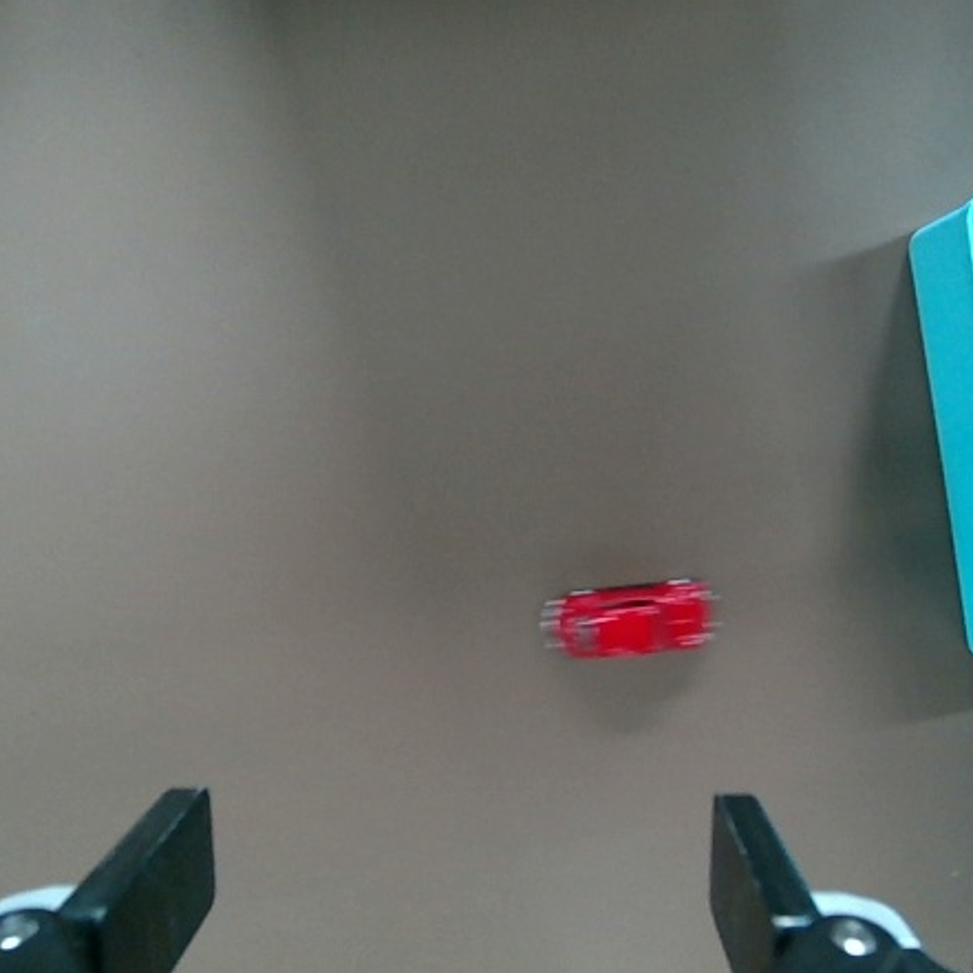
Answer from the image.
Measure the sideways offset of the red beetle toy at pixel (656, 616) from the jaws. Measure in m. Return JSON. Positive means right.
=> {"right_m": 0.099}
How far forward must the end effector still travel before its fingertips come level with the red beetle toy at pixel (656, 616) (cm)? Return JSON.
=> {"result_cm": 38.7}
